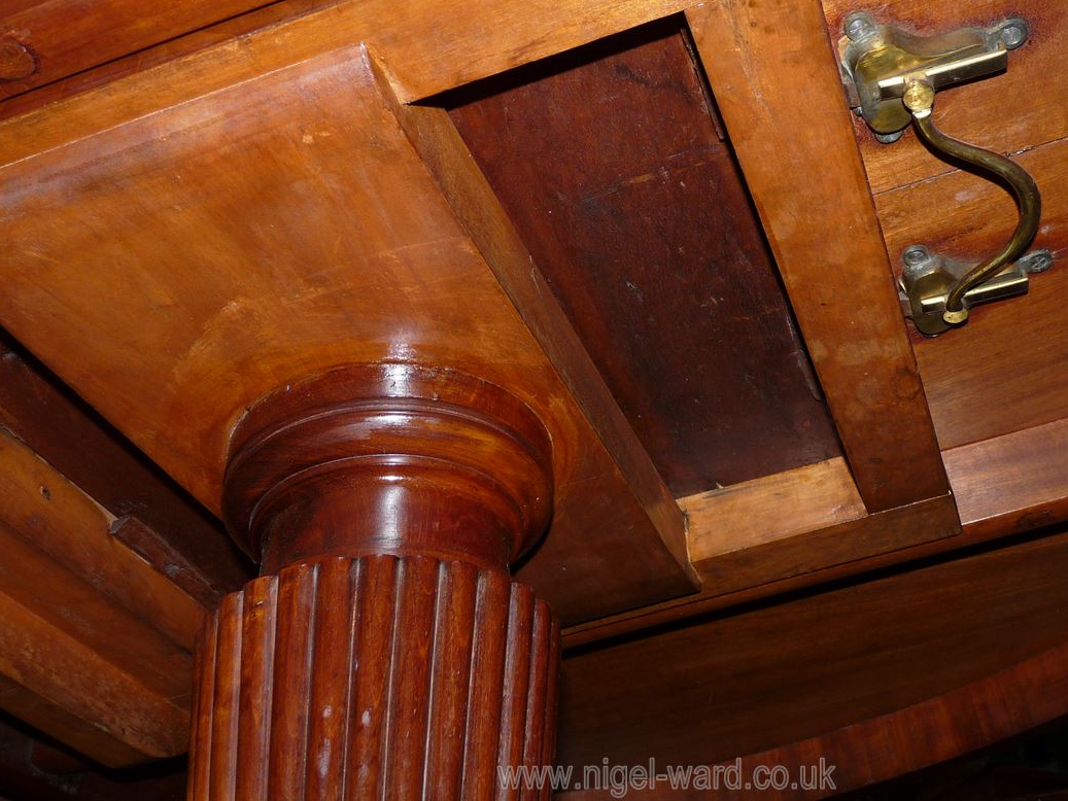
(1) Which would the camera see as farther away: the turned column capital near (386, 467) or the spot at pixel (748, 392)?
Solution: The spot at pixel (748, 392) is more distant.
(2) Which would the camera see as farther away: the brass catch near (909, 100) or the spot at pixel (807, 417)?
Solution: The spot at pixel (807, 417) is more distant.
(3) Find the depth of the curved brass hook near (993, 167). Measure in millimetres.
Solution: 764 millimetres, roughly.
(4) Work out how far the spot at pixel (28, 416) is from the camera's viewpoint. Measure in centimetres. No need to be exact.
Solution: 83 centimetres, roughly.
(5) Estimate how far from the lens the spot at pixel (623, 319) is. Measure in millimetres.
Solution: Depth: 834 millimetres.
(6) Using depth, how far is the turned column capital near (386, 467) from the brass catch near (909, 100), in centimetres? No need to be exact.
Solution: They're about 27 centimetres apart.
